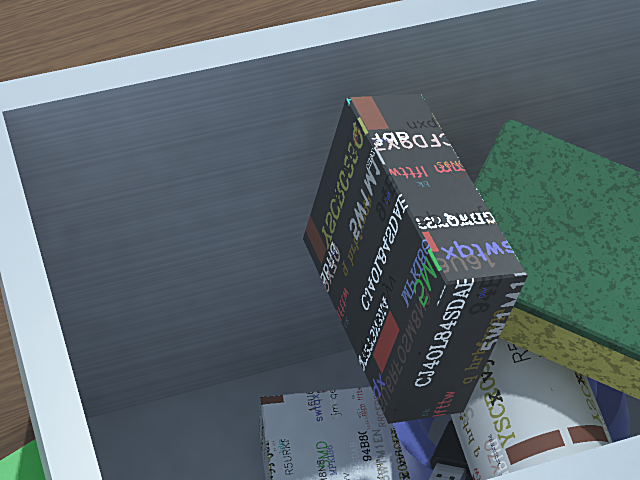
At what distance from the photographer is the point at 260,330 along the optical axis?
25.06 inches

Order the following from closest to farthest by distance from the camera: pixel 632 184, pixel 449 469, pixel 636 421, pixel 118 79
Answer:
pixel 118 79 → pixel 632 184 → pixel 449 469 → pixel 636 421

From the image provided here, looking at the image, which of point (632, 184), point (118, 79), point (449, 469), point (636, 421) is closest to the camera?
point (118, 79)

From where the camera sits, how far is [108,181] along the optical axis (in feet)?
1.699

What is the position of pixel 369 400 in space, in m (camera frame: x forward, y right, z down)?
(0.628, 0.022, 0.072)

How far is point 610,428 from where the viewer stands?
0.559 metres

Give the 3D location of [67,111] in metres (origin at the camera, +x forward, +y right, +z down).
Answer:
(0.481, -0.086, -0.044)

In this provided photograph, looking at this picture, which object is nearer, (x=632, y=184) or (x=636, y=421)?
(x=632, y=184)

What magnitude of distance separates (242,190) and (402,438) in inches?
4.89

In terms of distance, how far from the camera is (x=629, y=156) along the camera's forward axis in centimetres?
62.2

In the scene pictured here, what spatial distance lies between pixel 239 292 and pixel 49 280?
0.089 meters

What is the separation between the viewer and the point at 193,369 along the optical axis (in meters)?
0.645

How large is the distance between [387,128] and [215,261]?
0.440ft

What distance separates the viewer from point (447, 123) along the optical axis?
1.831 ft

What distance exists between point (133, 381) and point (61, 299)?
3.22 inches

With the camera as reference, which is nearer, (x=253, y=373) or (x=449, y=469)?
(x=449, y=469)

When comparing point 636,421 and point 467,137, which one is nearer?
point 467,137

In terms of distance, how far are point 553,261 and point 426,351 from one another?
0.238 ft

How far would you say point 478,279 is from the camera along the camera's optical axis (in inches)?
17.00

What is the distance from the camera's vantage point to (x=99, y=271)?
56.0 centimetres

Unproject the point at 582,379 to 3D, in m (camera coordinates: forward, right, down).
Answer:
(0.521, 0.097, 0.052)

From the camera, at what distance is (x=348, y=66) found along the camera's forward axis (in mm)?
511

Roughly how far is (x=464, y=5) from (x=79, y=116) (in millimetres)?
145
